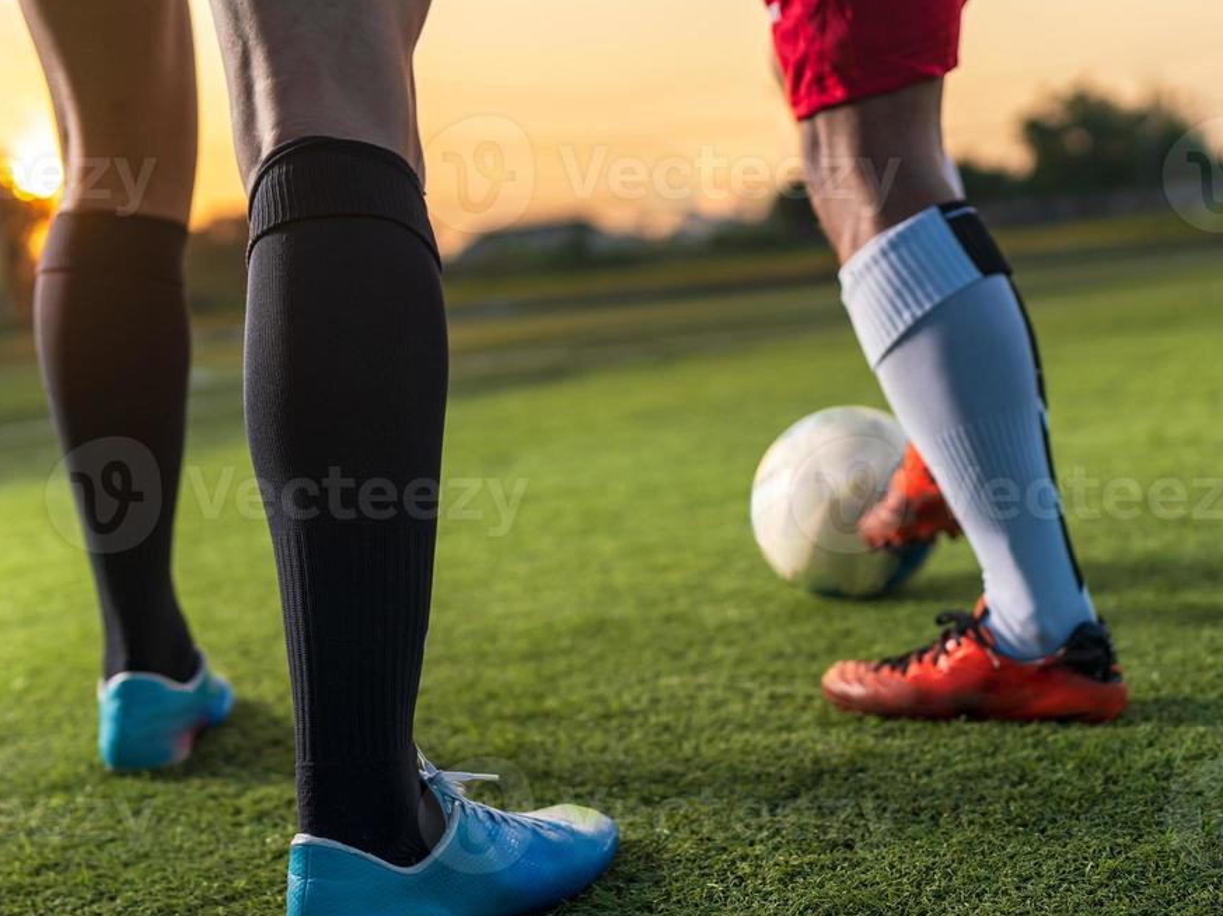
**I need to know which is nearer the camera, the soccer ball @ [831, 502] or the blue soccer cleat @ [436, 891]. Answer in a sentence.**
Between the blue soccer cleat @ [436, 891] and the soccer ball @ [831, 502], the nearer to the camera turns out to be the blue soccer cleat.

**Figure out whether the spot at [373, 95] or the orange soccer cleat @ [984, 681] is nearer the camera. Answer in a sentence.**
Of the orange soccer cleat @ [984, 681] and the spot at [373, 95], nearest the camera position is the spot at [373, 95].

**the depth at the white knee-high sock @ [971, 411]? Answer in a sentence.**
The depth of the white knee-high sock @ [971, 411] is 1.38 metres.

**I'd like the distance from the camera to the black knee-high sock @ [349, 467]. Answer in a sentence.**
The range from the camera to the black knee-high sock @ [349, 467] is 1.03 metres.

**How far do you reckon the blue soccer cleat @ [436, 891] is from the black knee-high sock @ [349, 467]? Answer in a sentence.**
The blue soccer cleat @ [436, 891] and the black knee-high sock @ [349, 467] are 0.26 metres apart.

